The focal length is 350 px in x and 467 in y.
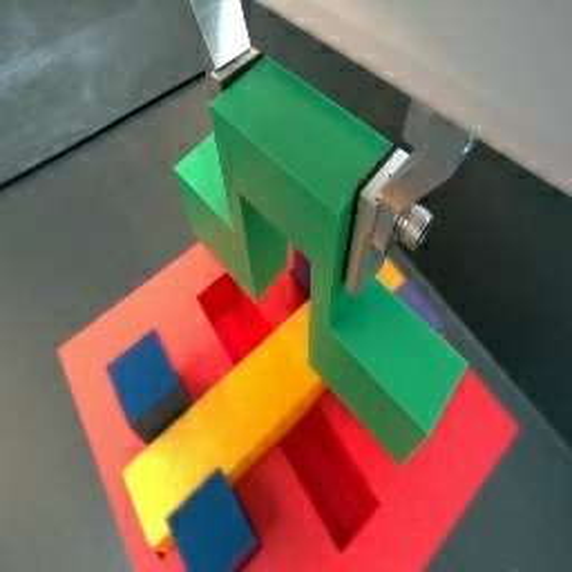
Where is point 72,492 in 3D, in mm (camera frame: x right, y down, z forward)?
(-157, 118, 262)

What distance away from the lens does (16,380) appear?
295 millimetres

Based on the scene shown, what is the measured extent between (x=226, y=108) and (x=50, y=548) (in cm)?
26.7

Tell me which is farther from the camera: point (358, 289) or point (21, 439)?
point (21, 439)

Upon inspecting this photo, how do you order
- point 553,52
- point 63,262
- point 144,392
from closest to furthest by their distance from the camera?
point 553,52 → point 144,392 → point 63,262

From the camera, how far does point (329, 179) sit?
11.2 centimetres

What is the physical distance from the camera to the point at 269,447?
222 mm

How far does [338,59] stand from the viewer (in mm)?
339

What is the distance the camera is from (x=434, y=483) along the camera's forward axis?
0.216m

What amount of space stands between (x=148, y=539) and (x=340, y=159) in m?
0.169

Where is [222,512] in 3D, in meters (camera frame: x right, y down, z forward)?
(-0.026, 0.078, 0.159)

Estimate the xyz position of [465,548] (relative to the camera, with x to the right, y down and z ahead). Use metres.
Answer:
(0.135, 0.143, 0.250)

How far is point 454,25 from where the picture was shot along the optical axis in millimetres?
60

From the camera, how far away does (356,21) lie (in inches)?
2.87

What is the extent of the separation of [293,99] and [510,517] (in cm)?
27.9

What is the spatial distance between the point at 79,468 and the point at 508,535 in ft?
1.070

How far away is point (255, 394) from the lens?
20.9 cm

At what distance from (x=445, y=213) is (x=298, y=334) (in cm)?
16.2

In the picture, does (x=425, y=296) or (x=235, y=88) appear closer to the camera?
(x=235, y=88)

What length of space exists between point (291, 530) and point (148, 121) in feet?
1.233

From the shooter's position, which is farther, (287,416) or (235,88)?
(287,416)

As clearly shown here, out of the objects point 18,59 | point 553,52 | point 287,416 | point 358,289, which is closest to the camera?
point 553,52

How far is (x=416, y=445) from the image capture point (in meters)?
0.146
